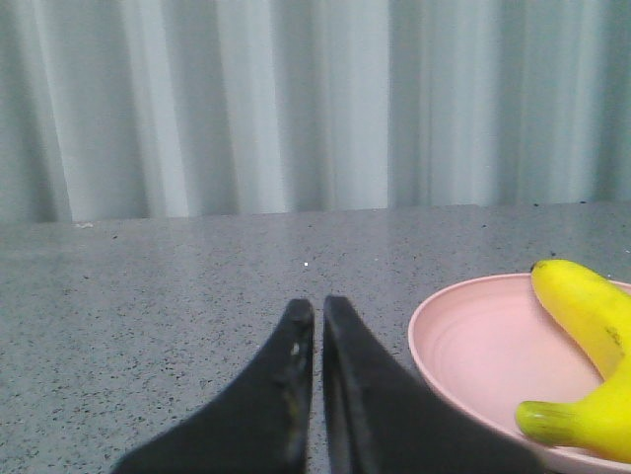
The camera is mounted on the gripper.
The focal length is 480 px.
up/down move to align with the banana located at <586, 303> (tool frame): Down 83 mm
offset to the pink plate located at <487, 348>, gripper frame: Right 119 mm / down 128 mm / forward 182 mm
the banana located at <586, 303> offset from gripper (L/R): Right 168 mm
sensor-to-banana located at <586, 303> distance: 301 mm
